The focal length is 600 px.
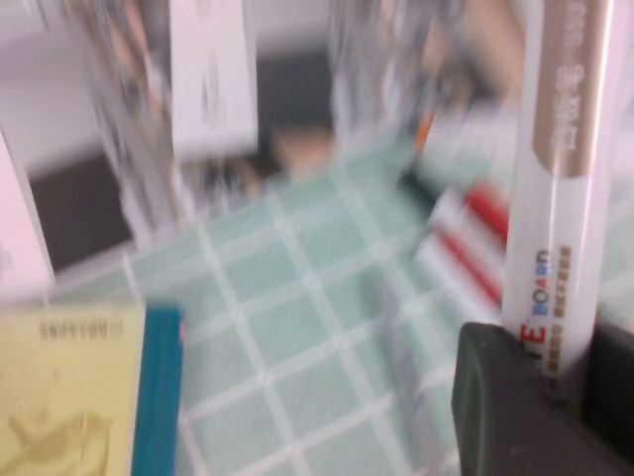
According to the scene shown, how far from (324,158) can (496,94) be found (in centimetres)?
12.3

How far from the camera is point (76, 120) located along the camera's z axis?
1.393 ft

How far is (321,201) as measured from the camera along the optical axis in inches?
15.84

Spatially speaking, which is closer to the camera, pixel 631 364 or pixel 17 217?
pixel 631 364

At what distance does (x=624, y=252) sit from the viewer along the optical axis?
38.8cm

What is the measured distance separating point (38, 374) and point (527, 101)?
0.303 meters

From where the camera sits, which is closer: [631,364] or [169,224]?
[631,364]

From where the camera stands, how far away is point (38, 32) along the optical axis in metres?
0.461

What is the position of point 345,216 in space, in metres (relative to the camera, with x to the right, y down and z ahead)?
(0.023, -0.019, 0.398)

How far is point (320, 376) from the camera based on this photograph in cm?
34.8

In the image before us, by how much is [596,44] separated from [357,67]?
34.7cm

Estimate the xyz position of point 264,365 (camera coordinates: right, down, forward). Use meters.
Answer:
(-0.027, 0.070, 0.351)

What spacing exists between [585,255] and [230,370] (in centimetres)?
27.6

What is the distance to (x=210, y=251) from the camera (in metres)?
0.384

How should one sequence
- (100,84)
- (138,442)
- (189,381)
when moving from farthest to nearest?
(100,84)
(189,381)
(138,442)

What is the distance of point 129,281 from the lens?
373 mm

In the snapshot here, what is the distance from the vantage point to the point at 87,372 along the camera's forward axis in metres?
0.324

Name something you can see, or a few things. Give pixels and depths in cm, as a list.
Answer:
- pen (561, 189): 9.6 cm
